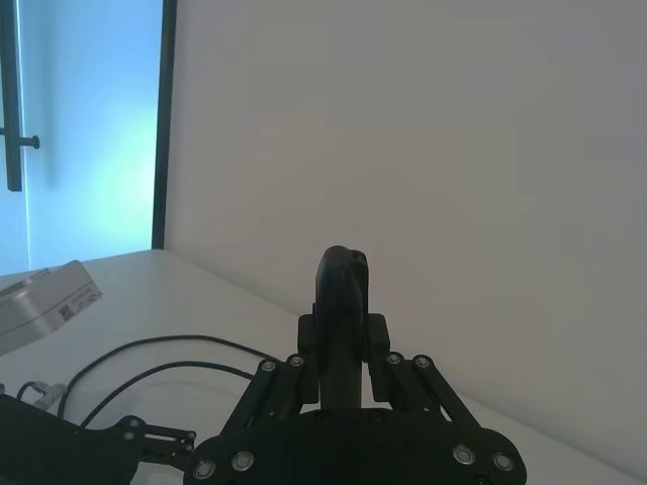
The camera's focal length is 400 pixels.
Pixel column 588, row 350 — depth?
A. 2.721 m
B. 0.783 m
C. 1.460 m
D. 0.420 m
D.
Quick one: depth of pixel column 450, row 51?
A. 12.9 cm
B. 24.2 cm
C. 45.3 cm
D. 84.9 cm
C.
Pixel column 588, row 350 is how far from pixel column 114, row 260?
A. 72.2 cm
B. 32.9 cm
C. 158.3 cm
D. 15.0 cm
A.
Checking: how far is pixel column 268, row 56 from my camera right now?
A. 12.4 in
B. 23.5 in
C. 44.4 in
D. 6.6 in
B.
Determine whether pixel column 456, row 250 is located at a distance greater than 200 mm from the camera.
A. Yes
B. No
A.
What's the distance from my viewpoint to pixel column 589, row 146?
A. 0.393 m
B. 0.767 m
A.
